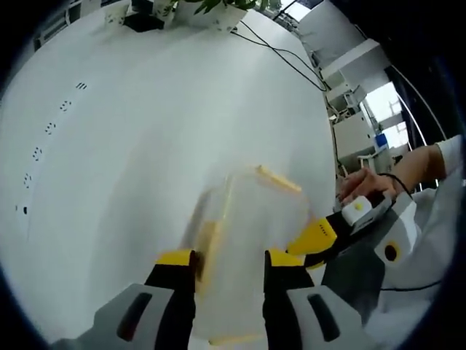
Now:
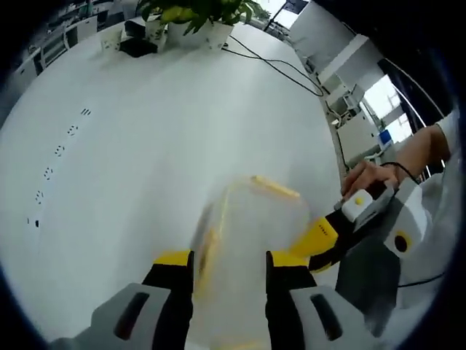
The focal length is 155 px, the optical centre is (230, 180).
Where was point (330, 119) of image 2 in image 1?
[329, 114]
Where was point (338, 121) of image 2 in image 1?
[336, 117]
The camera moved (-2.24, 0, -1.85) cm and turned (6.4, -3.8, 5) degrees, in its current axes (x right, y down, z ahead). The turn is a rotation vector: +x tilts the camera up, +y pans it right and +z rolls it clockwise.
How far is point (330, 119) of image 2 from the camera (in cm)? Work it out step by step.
Match in image 1: (329, 114)
Lens distortion: too large to triangulate
Depth by eye ≈ 248.1 cm
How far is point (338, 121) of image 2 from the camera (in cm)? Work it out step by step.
Match in image 1: (336, 117)
Lens distortion: too large to triangulate
Depth by eye ≈ 238.5 cm
